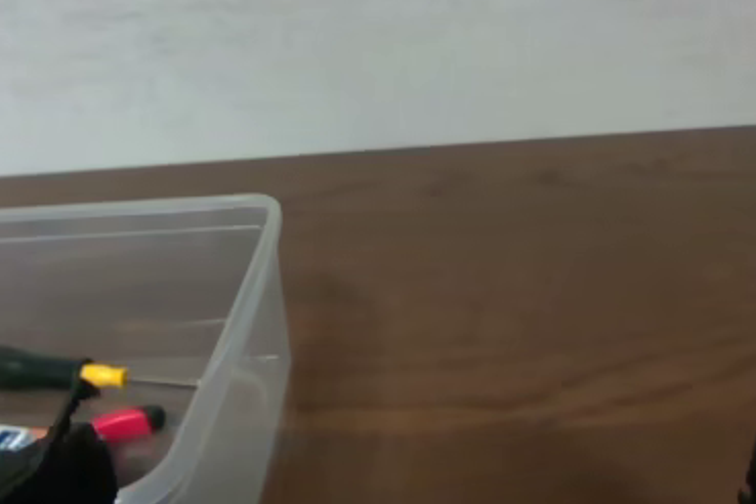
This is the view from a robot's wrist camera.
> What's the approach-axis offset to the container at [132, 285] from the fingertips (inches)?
9.3
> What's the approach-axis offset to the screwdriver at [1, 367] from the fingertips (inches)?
8.7
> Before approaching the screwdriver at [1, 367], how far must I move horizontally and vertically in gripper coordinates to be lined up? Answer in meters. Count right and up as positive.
[-0.231, -0.143]
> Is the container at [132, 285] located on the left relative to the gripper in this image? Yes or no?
Yes
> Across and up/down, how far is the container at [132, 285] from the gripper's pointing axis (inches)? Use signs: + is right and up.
[-6.2, -3.9]
